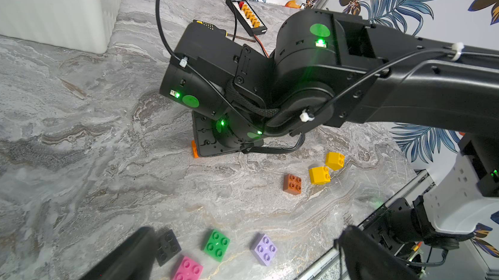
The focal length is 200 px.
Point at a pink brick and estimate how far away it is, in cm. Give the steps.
Location: (187, 273)
Endpoints: (176, 269), (198, 279)
Span in the image = √((198 - 176)² + (279 - 269)²) = 24 px
Actual span ≈ 3.4 cm
Distance from the camera = focal length · actual span / span in the image = 200 · 3.4 / 24 = 28.3 cm
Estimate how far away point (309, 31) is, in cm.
16.0
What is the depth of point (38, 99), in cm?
31.3
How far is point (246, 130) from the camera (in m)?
0.217
